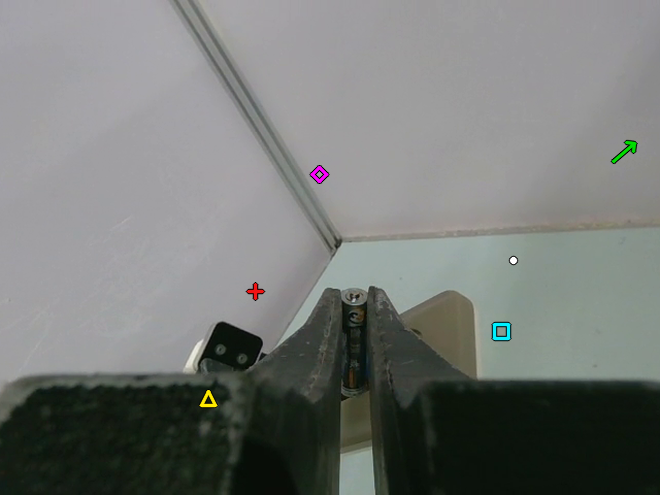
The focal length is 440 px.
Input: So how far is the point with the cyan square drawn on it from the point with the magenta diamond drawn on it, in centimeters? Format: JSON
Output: {"result_cm": 48.9}
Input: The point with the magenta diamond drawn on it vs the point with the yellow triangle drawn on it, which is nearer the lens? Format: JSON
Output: {"result": "point with the yellow triangle drawn on it"}
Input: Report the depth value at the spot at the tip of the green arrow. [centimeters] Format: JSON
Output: {"result_cm": 58.0}
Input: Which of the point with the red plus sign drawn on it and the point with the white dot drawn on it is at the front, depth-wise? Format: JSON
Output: {"result": "point with the white dot drawn on it"}
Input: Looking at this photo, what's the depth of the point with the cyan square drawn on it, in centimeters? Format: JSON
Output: {"result_cm": 61.2}
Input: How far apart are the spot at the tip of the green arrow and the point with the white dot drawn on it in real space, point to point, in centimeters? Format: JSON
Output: {"result_cm": 23.9}
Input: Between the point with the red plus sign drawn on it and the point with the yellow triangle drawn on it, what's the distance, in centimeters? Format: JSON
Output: {"result_cm": 85.3}
